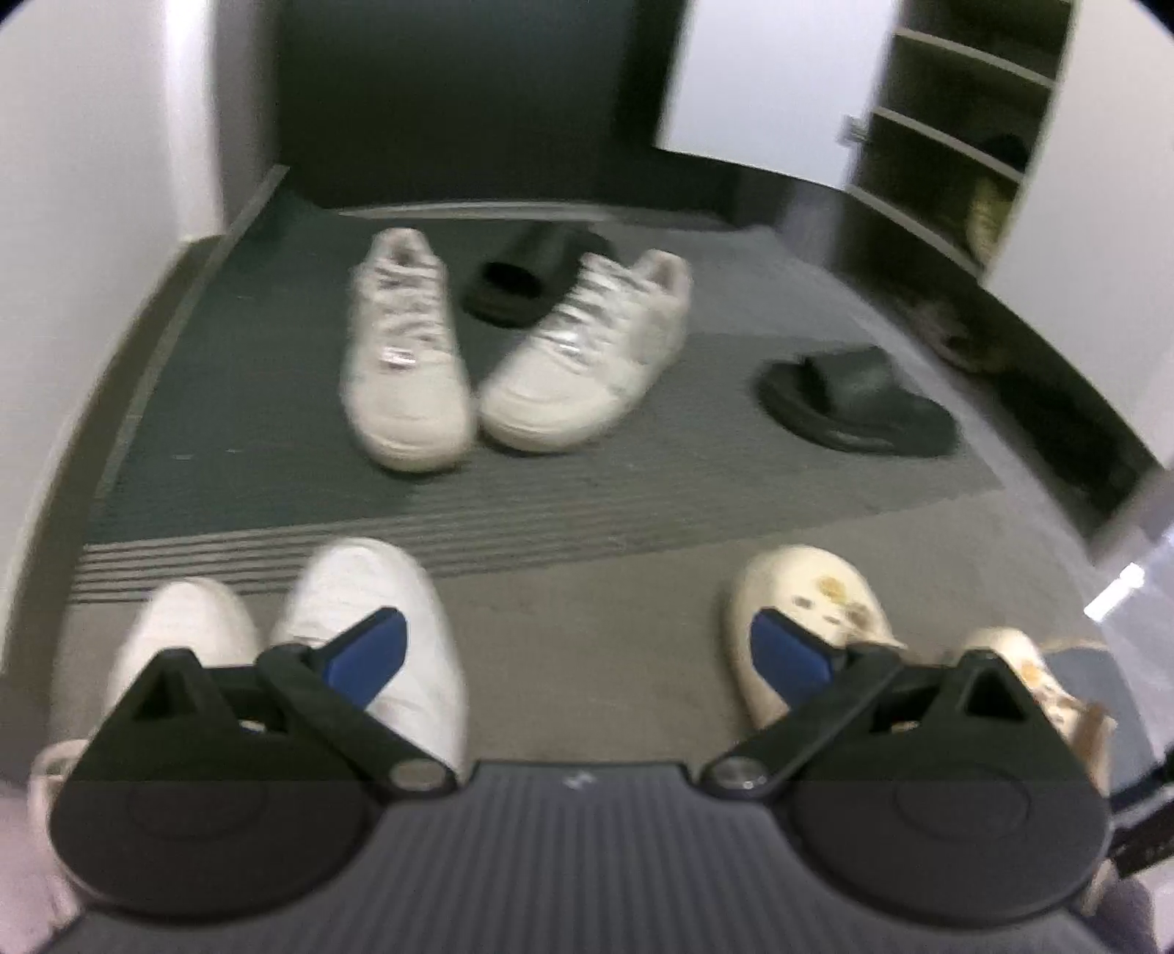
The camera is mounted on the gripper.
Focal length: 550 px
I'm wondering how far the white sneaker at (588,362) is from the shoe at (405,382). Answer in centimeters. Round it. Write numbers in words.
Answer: Fifteen centimetres.
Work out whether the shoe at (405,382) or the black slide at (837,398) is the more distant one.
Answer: The black slide.
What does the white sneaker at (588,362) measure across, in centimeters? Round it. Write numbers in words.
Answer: Eleven centimetres.
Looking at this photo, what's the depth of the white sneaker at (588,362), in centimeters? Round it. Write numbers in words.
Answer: Forty-five centimetres.
